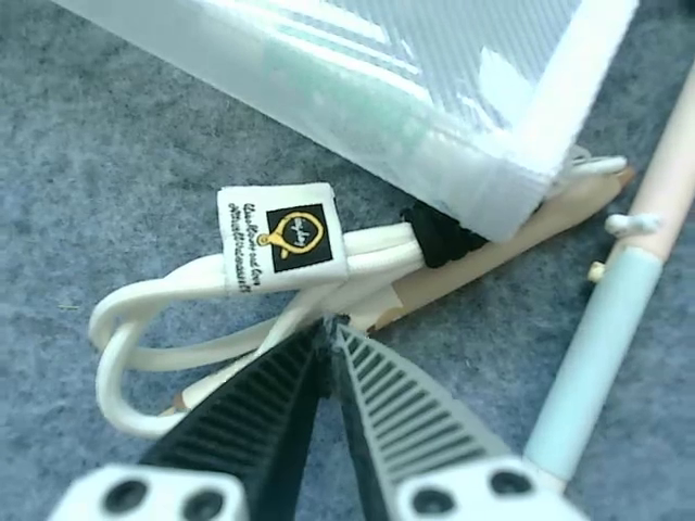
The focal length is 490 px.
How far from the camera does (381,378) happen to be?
0.337ft

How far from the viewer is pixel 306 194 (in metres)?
0.118

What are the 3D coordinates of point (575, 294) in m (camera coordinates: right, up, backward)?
(0.060, -0.009, -0.131)

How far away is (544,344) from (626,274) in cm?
2.7

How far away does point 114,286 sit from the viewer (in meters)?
0.143

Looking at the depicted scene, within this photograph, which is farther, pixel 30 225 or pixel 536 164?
pixel 30 225

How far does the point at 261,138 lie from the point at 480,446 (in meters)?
0.102

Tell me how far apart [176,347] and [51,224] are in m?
0.053

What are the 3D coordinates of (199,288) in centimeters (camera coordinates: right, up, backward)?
(-3.4, -0.6, -11.1)

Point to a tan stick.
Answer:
(510,244)

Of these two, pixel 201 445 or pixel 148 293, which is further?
pixel 148 293

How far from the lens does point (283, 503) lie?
9.2 cm

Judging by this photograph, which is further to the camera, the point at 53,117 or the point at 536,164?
the point at 53,117

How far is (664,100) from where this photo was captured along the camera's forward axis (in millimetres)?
132

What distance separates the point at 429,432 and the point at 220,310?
74 mm

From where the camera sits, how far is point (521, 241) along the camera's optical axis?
12.7 centimetres

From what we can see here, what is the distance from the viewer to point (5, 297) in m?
0.145

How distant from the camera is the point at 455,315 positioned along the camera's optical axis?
0.437 feet
